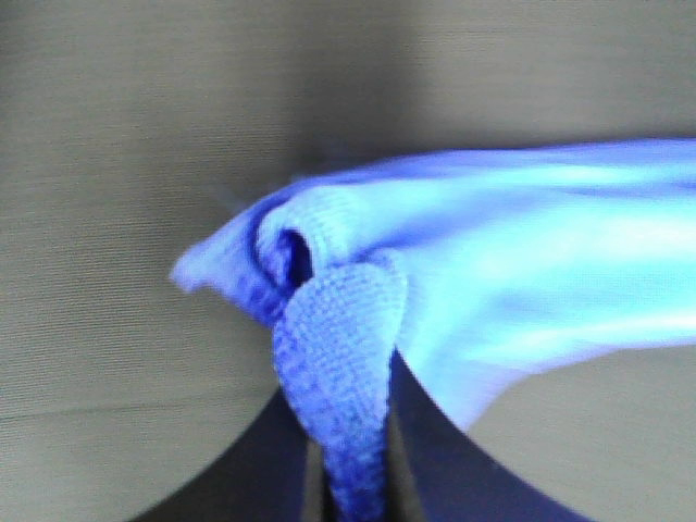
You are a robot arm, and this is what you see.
**Need depth of the surface at (274, 38) from the camera. In centimetres, please.**
~23.3 centimetres

**Quick one: depth of the surface at (552, 133) in centimetres?**
~26.4 centimetres

**Give an estimate of the distance between the surface at (365, 100) and the surface at (538, 101). In centimetres, please.**
~8.5 centimetres

**depth of the surface at (161, 307)
In centimetres, please.**
~24.3 centimetres

**How far apart are the surface at (578, 40) and the surface at (681, 269) in real space, point to point in centimetres?**
~11.9 centimetres

**Depth estimate for the surface at (538, 101), please. In centimetres, please.**
~25.9 centimetres

